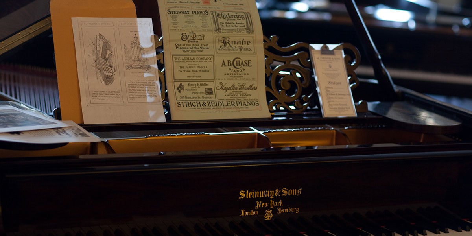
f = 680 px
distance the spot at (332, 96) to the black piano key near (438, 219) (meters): 0.31
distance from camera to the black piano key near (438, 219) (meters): 1.25
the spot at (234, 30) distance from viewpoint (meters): 1.30
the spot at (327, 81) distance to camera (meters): 1.36
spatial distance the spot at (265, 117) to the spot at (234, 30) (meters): 0.18
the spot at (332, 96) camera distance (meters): 1.35
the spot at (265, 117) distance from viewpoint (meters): 1.29
